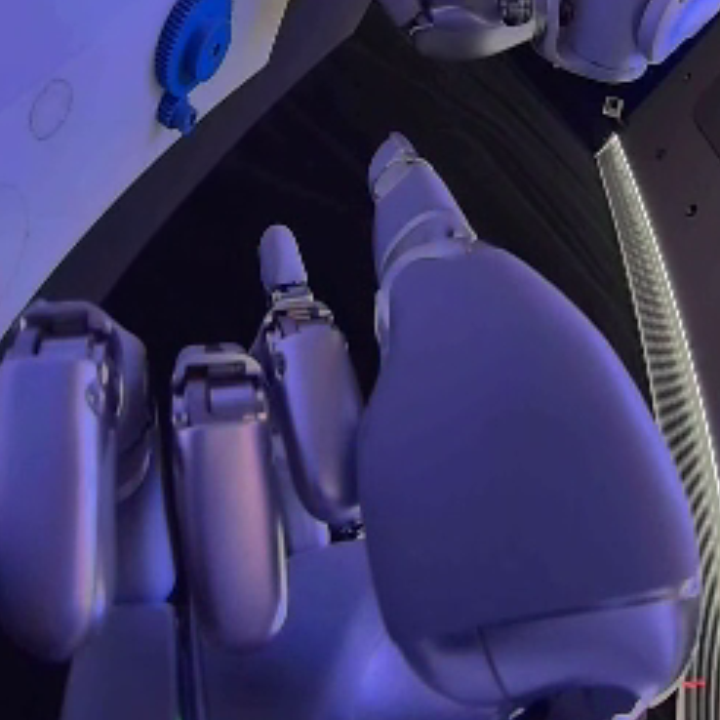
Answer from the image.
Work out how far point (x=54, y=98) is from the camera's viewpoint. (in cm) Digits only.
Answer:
12.2
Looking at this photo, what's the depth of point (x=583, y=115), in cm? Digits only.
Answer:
247.4
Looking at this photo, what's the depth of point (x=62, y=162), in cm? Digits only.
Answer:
15.0
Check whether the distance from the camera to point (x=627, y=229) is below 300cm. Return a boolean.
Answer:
True
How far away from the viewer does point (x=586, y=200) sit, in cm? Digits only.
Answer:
209.2
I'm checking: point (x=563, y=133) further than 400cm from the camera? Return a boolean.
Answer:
False
